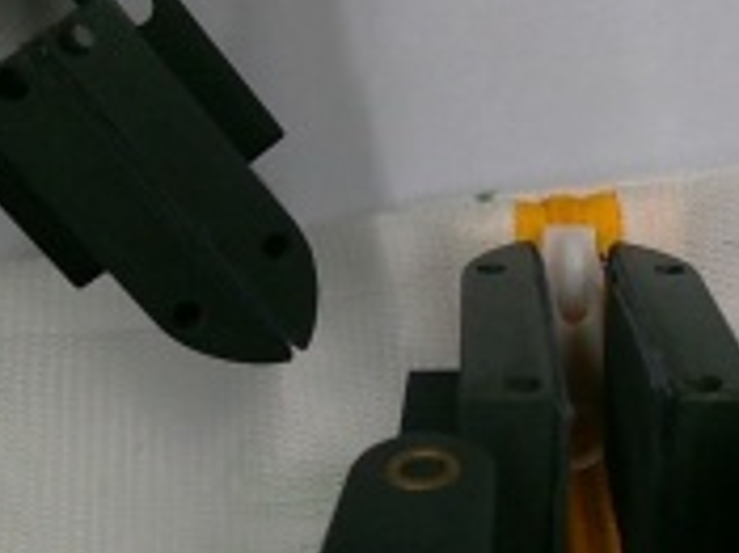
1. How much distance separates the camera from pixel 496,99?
Looks like 12.1 centimeters.
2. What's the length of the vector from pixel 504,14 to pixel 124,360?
Roughly 6.8 centimeters.
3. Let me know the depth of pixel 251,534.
The camera is 11.2 centimeters from pixel 251,534.
